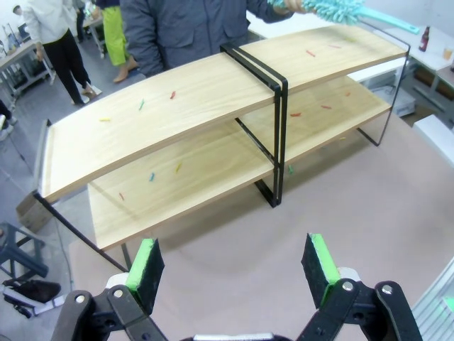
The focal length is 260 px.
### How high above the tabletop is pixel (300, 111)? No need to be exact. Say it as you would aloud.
sixteen centimetres

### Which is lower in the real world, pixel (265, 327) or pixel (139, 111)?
pixel (265, 327)

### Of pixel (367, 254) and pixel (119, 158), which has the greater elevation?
pixel (119, 158)

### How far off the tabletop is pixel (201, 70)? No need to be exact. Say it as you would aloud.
thirty-three centimetres

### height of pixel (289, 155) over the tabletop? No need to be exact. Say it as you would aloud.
sixteen centimetres

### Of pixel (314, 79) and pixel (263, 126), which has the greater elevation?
pixel (314, 79)

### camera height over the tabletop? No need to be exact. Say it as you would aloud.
fifty-eight centimetres

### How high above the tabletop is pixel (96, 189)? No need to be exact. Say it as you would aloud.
fifteen centimetres

